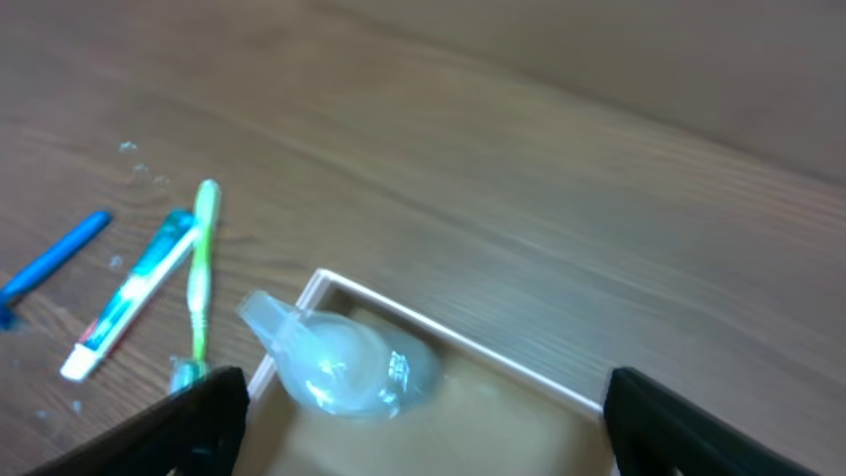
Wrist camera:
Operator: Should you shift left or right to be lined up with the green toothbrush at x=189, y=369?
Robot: left
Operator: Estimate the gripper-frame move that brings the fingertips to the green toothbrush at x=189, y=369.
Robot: left: 17.0 cm, then down: 14.8 cm, then forward: 17.1 cm
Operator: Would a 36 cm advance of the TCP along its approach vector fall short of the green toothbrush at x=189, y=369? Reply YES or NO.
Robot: NO
